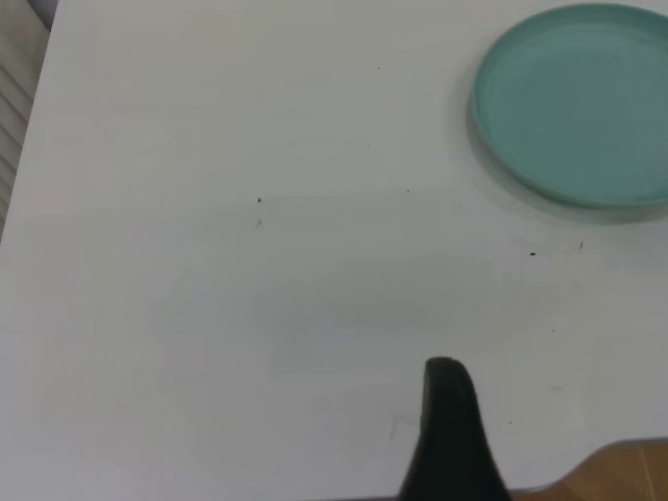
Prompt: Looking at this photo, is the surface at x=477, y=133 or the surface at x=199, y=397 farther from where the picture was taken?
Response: I'd go with the surface at x=477, y=133.

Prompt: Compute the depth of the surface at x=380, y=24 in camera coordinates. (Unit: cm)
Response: Close to 58 cm.

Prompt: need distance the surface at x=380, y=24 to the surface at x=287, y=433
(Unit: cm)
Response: Roughly 37 cm in a straight line.

